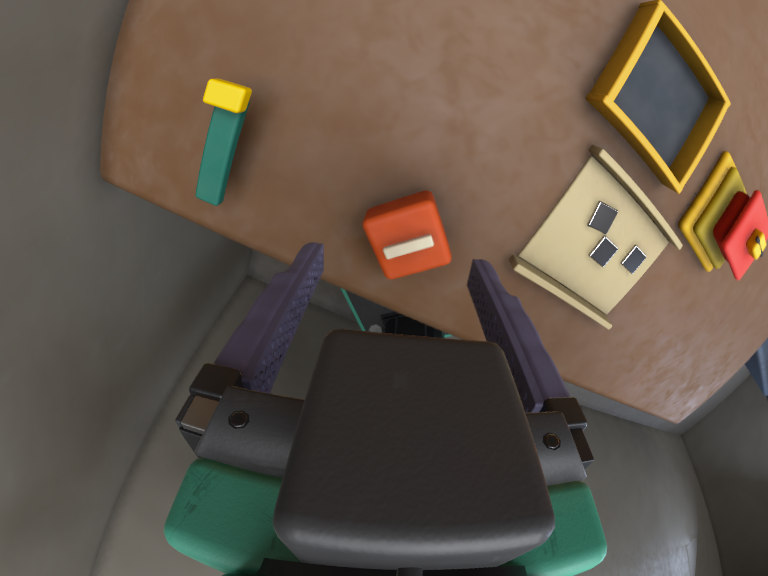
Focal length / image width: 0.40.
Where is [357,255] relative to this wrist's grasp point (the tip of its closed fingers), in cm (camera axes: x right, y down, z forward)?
(-3.2, -1.8, 12.3)

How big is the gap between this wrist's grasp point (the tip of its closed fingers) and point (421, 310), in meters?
0.165

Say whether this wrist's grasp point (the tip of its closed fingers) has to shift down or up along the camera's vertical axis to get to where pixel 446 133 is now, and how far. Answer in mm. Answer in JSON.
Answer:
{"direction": "up", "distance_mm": 109}

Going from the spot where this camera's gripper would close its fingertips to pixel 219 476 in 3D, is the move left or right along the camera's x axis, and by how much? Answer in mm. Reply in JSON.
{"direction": "left", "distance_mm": 37}

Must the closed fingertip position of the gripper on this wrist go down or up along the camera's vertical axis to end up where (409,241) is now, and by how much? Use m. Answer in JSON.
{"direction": "up", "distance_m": 0.023}

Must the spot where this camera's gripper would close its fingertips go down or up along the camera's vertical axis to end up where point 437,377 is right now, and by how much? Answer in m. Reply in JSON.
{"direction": "down", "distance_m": 0.026}

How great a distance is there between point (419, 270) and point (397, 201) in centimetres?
6.0

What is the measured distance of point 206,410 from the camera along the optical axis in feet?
0.209

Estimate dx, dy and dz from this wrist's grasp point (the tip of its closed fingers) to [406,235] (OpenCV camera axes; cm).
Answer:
(1.0, -2.8, 7.0)

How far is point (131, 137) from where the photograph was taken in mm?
220

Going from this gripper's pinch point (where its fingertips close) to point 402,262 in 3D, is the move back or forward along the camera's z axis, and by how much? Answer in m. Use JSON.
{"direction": "forward", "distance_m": 0.085}

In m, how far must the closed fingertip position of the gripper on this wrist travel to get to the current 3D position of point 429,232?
0.079

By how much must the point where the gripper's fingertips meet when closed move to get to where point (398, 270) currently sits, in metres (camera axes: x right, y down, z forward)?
(0.005, -0.002, 0.090)

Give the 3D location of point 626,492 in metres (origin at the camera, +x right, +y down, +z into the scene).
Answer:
(1.609, 1.357, 1.271)

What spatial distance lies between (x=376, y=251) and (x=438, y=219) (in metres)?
0.056

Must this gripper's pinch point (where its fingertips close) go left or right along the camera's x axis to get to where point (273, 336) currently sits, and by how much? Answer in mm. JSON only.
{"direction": "left", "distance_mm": 43}

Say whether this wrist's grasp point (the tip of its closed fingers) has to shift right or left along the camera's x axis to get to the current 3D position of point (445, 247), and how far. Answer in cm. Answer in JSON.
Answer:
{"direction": "right", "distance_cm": 4.2}

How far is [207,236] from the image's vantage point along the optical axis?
69.0 cm

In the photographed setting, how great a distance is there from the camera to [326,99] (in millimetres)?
208

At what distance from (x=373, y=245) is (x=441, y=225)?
5.6 cm
